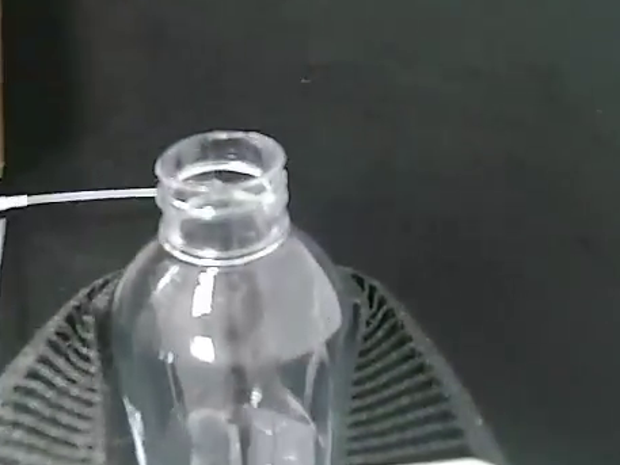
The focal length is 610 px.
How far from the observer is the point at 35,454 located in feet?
0.27

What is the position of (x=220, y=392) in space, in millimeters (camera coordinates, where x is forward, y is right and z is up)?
(113, -16, -29)

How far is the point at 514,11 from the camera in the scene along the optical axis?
311 mm

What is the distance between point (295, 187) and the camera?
0.27 meters

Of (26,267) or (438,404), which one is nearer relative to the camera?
(438,404)

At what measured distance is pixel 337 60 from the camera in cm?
28.7

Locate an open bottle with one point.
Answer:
(223, 228)

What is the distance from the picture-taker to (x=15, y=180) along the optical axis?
245 millimetres

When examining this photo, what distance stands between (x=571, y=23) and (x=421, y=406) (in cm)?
28.0

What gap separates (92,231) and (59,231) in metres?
0.01

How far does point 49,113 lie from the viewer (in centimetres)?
25.5

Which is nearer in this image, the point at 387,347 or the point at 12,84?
the point at 387,347

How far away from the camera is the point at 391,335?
4.29 inches

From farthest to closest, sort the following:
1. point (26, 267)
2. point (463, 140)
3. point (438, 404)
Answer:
1. point (463, 140)
2. point (26, 267)
3. point (438, 404)

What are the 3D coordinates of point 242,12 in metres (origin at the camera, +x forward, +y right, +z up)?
(0.286, -0.032, 0.104)

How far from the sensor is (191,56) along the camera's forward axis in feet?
0.90

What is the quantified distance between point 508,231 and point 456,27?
4.03 inches

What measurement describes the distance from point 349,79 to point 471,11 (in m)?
0.07
